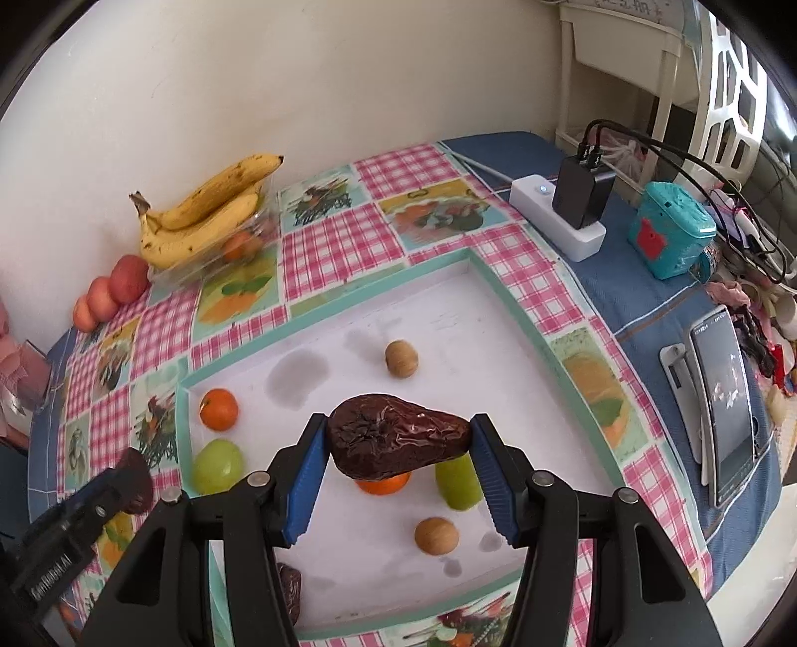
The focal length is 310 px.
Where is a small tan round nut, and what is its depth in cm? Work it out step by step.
Position in the image: (399, 353)
Endpoints: (401, 339), (401, 377)
Size in the image = 377 − 339 = 38 px
True size ≈ 2.7 cm
Depth = focal length × true size ÷ size in the image = 310 × 2.7 ÷ 38 = 22.0 cm
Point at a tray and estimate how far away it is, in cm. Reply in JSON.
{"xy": [485, 358], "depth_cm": 22.6}
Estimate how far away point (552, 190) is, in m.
0.280
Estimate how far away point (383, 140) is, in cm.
40.0
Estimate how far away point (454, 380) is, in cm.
22.1
